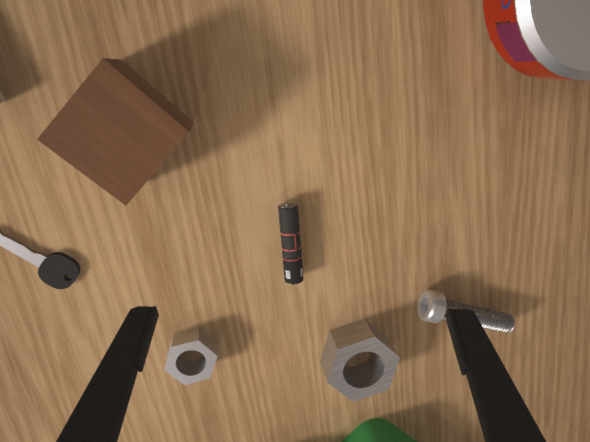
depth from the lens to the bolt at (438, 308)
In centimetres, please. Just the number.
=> 26.3
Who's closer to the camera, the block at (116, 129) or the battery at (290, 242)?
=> block
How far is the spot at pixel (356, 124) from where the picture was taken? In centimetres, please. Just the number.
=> 24.0
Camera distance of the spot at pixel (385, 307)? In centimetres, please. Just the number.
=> 27.8
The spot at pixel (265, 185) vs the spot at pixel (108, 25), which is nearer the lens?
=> spot at pixel (108, 25)
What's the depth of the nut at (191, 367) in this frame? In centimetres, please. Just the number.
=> 26.3
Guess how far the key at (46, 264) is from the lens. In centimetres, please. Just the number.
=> 23.5
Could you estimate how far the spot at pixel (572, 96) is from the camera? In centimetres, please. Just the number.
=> 25.4
